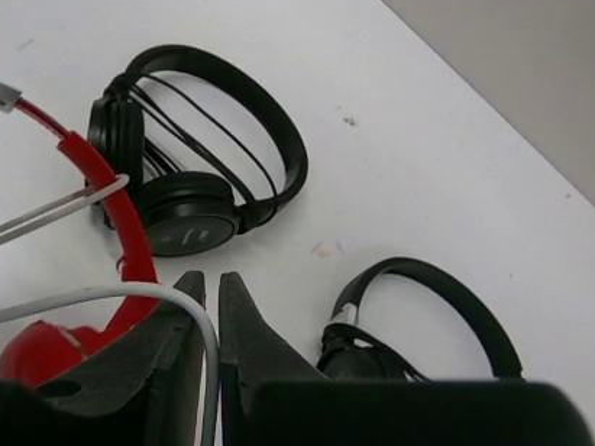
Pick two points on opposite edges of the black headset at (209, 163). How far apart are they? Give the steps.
Physical span ≈ 14.7 cm
Endpoints: (144, 51), (248, 230)
Span in the image = √((248 − 144)² + (230 − 51)²) = 207 px
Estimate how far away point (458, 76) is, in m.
0.56
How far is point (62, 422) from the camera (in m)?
0.04
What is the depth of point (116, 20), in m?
0.45
